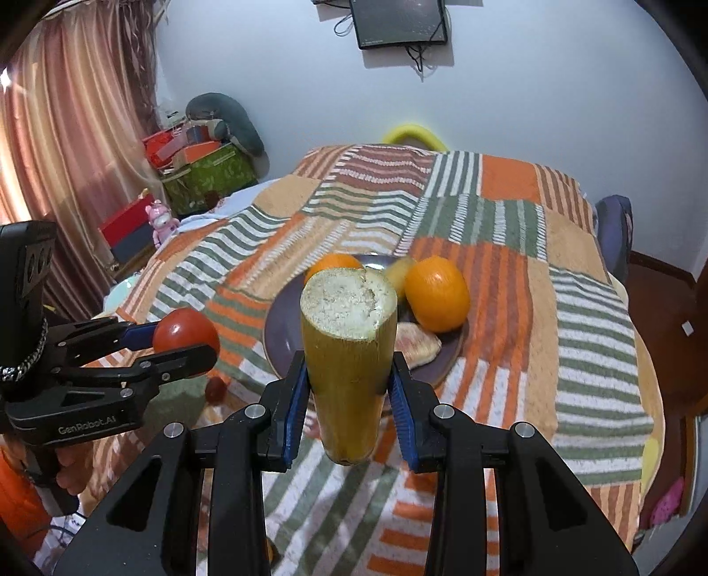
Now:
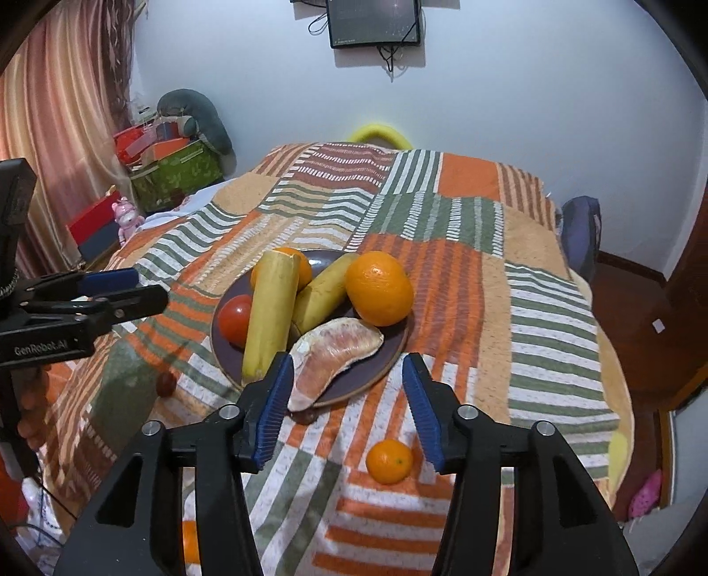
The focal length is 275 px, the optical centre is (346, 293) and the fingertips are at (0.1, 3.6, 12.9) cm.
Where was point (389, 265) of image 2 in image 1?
[449, 271]
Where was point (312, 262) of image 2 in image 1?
[366, 266]
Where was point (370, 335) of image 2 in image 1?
[428, 340]
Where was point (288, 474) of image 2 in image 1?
[346, 479]
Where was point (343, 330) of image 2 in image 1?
[403, 335]
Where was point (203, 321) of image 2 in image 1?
[253, 325]
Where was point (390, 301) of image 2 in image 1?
[450, 308]
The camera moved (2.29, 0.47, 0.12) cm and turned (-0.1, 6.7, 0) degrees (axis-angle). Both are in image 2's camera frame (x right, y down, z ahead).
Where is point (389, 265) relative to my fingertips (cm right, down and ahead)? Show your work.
Match in image 1: (449, 271)
Lens distortion: too large to triangulate
Depth ≈ 22.3 cm
Right of the camera ≈ 3.6 cm
Down from the camera ≈ -2.4 cm
Offset = (right, down, depth) - fingertips = (3.6, -2.4, 22.3) - (0.1, 3.6, 12.9) = (3.5, -6.0, 9.4) cm
Would the fingertips close on that exact spot? no
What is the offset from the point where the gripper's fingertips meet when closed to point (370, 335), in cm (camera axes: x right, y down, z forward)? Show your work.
Match in image 1: (428, 340)
Lens distortion: too large to triangulate
Depth ≈ 23.6 cm
Right of the camera = (x - centre x) · depth / focal length = (370 - 346) · 23.6 / 275 = 2.1 cm
Down from the camera = (y - centre y) · depth / focal length = (335 - 293) · 23.6 / 275 = 3.6 cm
Offset = (right, down, depth) - fingertips = (2.1, 3.6, 23.6) - (0.1, 3.6, 12.9) = (2.0, 0.0, 10.7) cm
Would the fingertips close on that exact spot? no
